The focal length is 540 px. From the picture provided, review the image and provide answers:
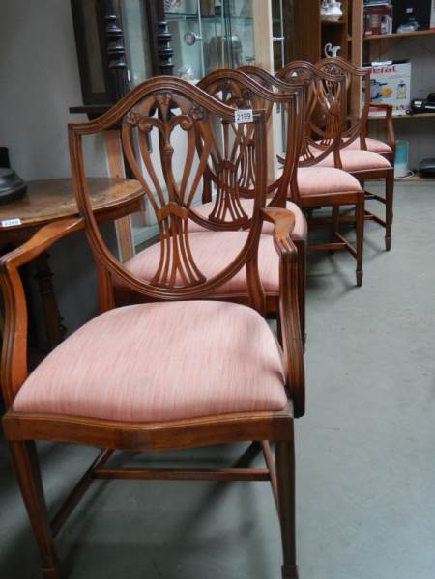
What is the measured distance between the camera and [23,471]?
1002mm

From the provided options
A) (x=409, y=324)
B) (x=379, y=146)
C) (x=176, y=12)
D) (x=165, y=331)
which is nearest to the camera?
(x=165, y=331)

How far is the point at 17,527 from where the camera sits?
128 centimetres

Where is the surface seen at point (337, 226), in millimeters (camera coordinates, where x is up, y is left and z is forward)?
(352, -669, 3025)

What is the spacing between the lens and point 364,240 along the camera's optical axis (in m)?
3.10

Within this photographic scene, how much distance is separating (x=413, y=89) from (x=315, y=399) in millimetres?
3929

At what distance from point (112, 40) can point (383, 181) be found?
324 centimetres

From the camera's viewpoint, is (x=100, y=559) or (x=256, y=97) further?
(x=256, y=97)

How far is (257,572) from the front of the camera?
1122mm

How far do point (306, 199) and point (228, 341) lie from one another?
1.45m

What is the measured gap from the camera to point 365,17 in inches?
172

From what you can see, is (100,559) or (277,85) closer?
(100,559)

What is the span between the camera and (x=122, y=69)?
1700 millimetres

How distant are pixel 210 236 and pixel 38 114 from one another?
80cm

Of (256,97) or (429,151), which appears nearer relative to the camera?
(256,97)

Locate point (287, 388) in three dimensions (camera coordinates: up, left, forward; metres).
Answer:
(-0.17, -0.12, 0.94)

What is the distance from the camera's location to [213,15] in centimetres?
293

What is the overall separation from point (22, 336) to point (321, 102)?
6.56 feet

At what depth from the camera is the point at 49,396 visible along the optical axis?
0.94 metres

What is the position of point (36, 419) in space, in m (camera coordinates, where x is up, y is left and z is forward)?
(-0.22, 0.31, 0.94)

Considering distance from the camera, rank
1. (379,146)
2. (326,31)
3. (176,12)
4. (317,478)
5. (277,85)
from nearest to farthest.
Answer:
(317,478) < (277,85) < (176,12) < (379,146) < (326,31)

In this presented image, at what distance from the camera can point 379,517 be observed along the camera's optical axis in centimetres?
123

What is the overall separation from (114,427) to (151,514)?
0.49m
